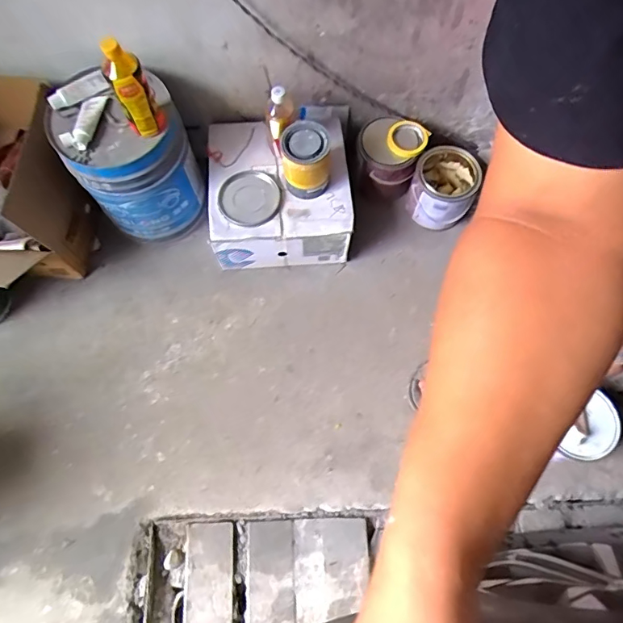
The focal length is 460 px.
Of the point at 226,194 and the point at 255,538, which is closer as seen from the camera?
the point at 255,538

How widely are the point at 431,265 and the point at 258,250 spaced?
1.507ft

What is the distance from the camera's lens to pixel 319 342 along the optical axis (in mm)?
1155

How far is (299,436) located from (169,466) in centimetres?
30.8

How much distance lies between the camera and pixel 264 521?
1.025m

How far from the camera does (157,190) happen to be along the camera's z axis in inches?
40.92

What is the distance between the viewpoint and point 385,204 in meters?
1.276

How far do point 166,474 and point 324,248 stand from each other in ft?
2.125

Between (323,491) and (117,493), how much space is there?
46.7 centimetres

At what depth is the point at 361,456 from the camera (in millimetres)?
1056

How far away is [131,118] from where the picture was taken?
891 mm

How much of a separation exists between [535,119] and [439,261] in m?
1.039

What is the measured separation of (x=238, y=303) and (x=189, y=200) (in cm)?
28.6

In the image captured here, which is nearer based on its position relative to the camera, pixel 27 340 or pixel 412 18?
pixel 412 18

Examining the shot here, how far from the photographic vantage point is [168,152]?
96.5cm

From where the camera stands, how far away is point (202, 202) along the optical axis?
4.063 ft

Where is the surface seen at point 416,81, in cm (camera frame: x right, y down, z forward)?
(25.7, -56.1, 113.0)

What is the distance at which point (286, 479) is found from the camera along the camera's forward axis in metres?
1.061

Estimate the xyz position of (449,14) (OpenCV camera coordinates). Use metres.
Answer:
(0.289, -0.620, 0.965)

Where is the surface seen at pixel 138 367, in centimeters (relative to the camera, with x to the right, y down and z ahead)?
(-43.1, 14.0, 115.3)
